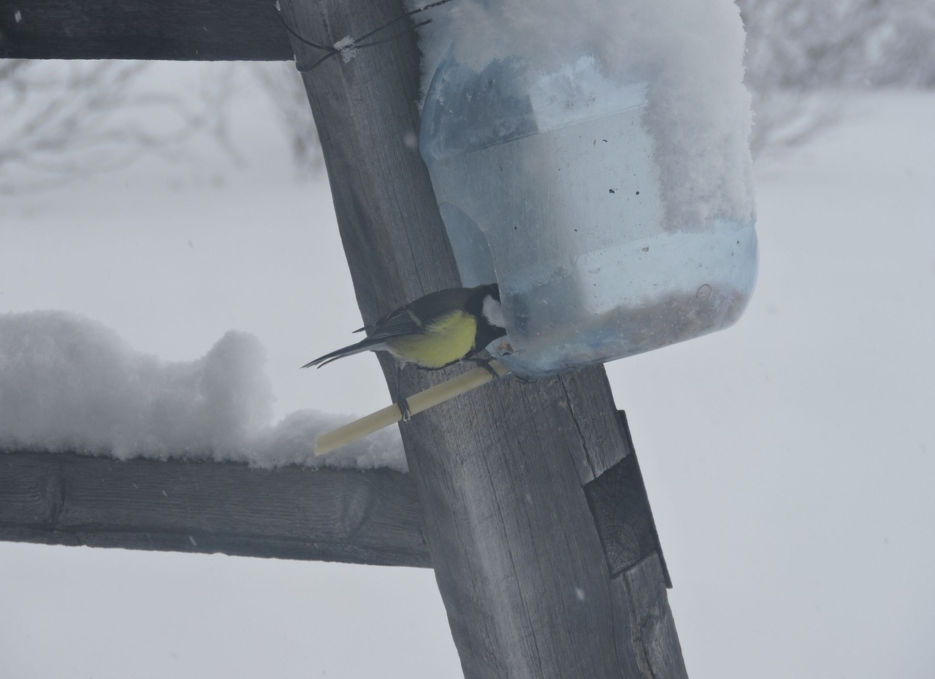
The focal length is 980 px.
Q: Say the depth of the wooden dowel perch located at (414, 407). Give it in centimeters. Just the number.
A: 58.8
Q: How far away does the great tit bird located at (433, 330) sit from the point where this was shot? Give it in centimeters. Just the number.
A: 61.1
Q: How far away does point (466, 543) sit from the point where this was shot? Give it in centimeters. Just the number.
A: 65.0
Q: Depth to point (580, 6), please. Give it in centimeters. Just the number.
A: 57.6
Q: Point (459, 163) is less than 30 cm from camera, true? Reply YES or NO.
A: NO
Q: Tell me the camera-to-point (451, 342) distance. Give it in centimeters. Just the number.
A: 62.0
